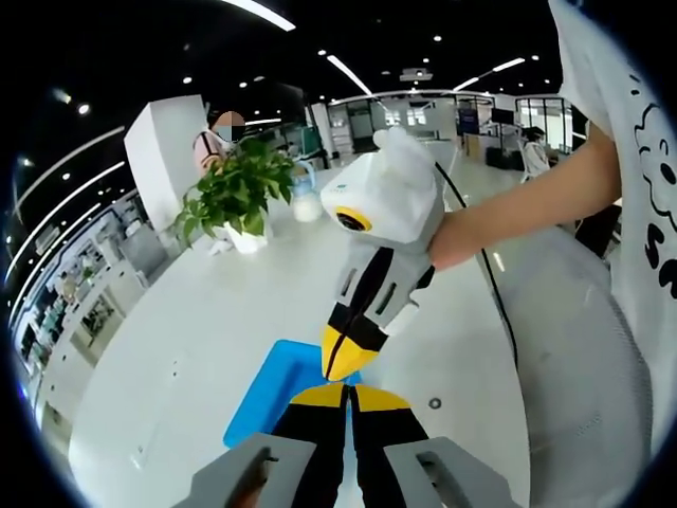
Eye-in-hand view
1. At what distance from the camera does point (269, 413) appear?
9.6 in
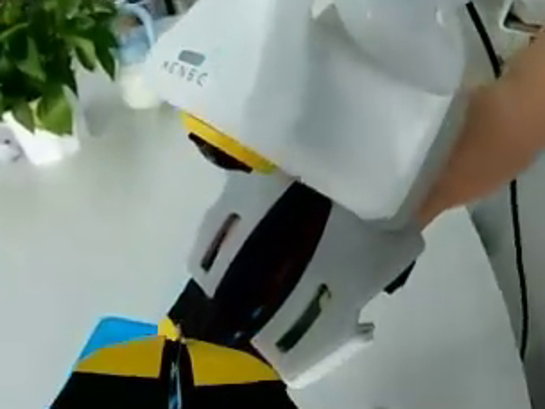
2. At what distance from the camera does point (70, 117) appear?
20.4 in
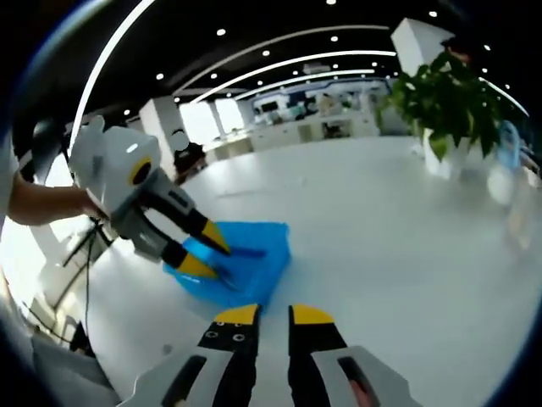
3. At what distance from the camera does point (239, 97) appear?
178.9 in
